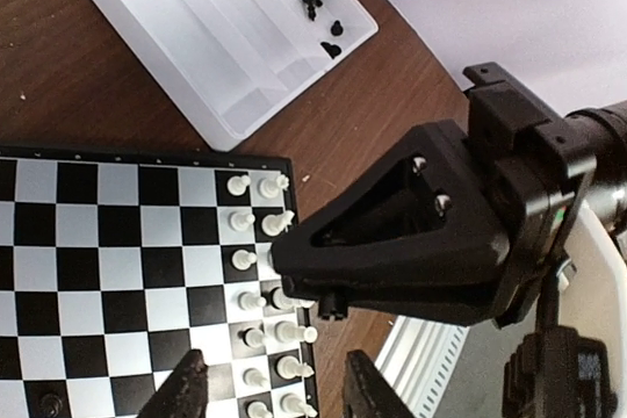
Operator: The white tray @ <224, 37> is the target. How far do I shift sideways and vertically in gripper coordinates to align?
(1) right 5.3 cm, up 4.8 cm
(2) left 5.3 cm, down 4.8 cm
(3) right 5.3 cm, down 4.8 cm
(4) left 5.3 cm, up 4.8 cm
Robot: (4)
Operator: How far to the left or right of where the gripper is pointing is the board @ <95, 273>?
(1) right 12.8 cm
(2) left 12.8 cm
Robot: (2)
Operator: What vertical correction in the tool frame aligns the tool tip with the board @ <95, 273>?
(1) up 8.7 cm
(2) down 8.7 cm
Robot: (2)
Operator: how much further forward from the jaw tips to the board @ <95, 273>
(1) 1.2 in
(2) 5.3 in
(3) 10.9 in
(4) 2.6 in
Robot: (2)
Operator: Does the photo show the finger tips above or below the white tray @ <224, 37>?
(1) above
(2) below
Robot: (2)
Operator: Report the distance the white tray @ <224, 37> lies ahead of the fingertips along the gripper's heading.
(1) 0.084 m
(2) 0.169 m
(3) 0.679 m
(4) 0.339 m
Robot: (4)
